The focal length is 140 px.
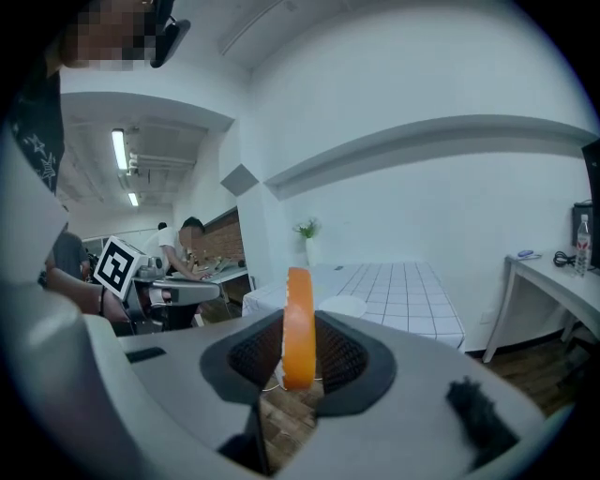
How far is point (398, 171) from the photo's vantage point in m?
0.66

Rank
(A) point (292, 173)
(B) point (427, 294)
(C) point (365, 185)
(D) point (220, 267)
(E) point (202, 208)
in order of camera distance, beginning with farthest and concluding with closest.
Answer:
(E) point (202, 208) > (D) point (220, 267) > (A) point (292, 173) > (C) point (365, 185) > (B) point (427, 294)

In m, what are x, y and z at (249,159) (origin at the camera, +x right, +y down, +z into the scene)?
(-0.410, -0.634, 1.012)

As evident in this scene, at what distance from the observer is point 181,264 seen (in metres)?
0.98

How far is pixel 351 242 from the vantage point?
899mm

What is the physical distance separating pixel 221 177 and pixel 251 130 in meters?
0.51

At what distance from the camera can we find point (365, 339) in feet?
0.20

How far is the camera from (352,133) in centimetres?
64.5

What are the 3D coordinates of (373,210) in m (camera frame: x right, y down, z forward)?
(0.438, -0.171, 0.788)

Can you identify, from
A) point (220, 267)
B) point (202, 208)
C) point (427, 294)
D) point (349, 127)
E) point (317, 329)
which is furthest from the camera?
point (202, 208)

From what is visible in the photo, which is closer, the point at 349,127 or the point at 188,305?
the point at 188,305

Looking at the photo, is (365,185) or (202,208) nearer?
(365,185)

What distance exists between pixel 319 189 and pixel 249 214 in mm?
640

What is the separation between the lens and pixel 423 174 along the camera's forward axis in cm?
58.8

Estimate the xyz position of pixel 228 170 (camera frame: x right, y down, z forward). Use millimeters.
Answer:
(-631, -596, 1077)

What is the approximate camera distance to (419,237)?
65.0 centimetres

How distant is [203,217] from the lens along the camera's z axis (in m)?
2.10

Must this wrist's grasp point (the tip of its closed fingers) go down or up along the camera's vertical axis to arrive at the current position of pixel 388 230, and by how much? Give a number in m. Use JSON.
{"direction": "up", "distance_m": 0.103}

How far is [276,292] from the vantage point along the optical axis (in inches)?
25.07

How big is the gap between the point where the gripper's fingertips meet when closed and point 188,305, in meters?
0.20

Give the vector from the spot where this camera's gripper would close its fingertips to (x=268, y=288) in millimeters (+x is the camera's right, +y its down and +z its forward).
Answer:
(-162, 207, 598)

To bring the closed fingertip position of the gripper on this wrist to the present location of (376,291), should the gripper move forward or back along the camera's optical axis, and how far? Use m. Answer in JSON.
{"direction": "forward", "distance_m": 0.381}

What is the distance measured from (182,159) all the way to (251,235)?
2.62 m

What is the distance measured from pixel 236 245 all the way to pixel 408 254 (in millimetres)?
1824

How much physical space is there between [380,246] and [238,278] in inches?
71.70

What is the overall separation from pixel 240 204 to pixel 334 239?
931 millimetres

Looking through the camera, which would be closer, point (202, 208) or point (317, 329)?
point (317, 329)
